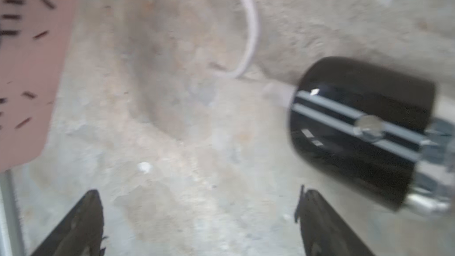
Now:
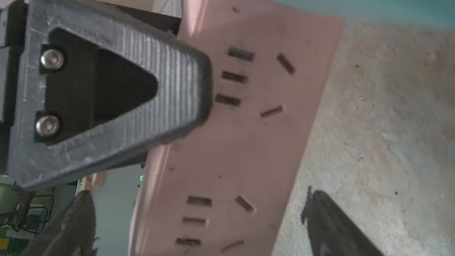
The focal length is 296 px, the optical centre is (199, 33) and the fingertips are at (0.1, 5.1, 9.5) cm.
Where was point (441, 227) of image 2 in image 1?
[148, 107]
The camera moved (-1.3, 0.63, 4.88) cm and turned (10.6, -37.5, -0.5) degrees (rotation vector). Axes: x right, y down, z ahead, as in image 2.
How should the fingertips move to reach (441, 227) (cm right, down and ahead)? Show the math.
Same point in image 1: (148, 107)
Lens distortion: small
Corrected for the turn = (148, 107) rotated by (-10.6, 37.5, 0.5) degrees = (358, 184)
Disparity in x = 358 − 441 = -83 px
Pixels from centre = 358 − 199 = 159 px
Depth = (focal length × move right − pixels from centre × move ahead) ÷ disparity = (296 × (-1.3) − 159 × 4.88) ÷ (-83) = (-384.8 − 775.92) ÷ (-83) = -1160.72 ÷ (-83) = 14.0 cm
Right of the camera ≈ 11.5 cm
Down from the camera ≈ 8.5 cm
Offset = (right, down, depth) − fingertips = (11.5, 8.5, 14.0) − (0.1, 5.1, 9.5) = (11.4, 3.4, 4.5) cm
Would the fingertips close on that exact spot? no
